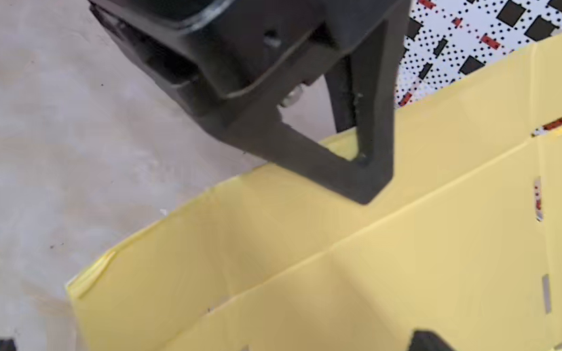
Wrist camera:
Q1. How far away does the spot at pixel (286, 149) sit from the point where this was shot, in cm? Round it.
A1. 12

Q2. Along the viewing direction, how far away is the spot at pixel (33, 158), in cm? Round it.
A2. 33

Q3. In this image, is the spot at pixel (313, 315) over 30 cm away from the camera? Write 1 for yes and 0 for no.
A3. 0

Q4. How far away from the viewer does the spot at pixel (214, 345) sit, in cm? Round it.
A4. 15

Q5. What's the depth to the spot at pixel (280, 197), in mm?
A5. 147

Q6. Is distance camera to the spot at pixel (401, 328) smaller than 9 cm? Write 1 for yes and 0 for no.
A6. 0

